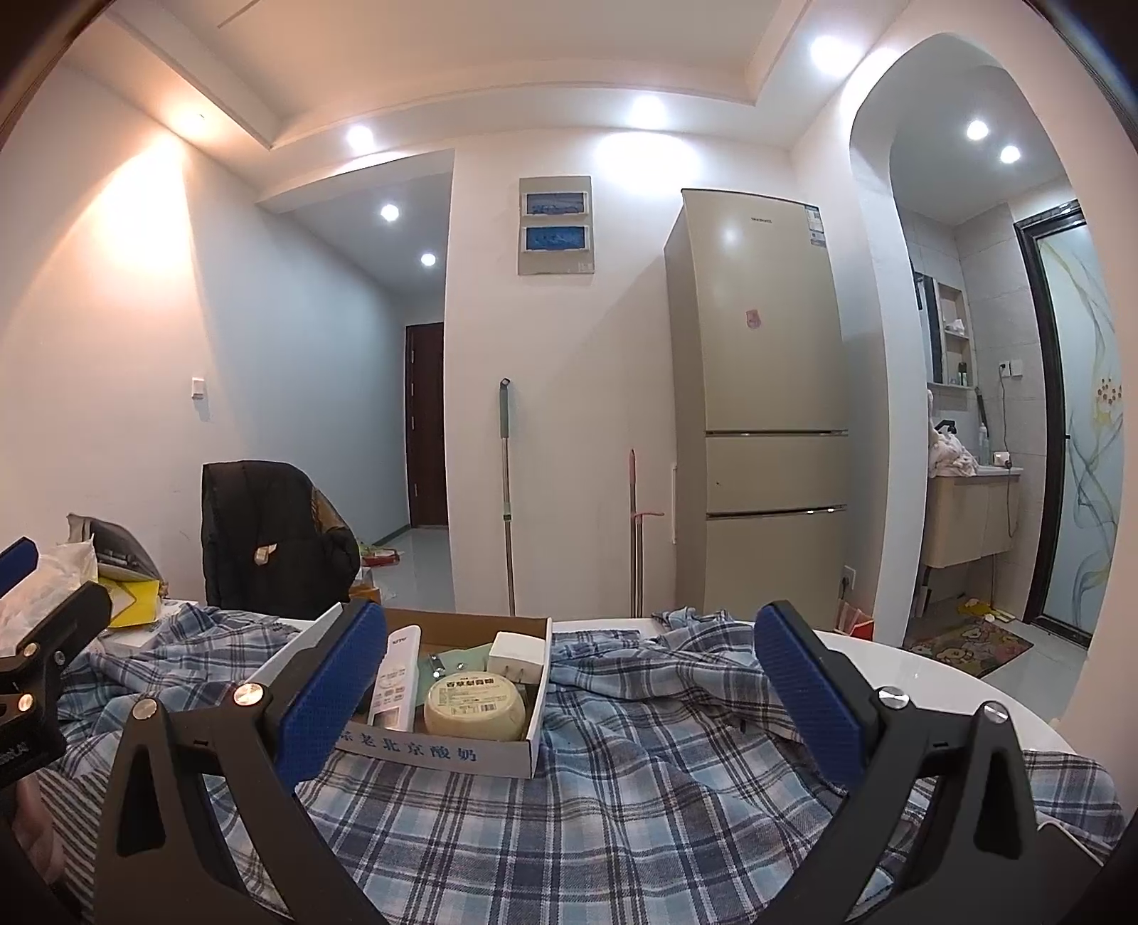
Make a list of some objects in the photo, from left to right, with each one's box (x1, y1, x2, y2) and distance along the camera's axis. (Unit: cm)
black jacket: [202, 460, 360, 619]; 127.2 cm
cardboard box: [336, 608, 553, 779]; 41.9 cm
brown wooden door: [405, 322, 448, 527]; 430.2 cm
white power adapter: [486, 632, 546, 684]; 33.2 cm
beige refrigerator: [665, 189, 848, 629]; 125.7 cm

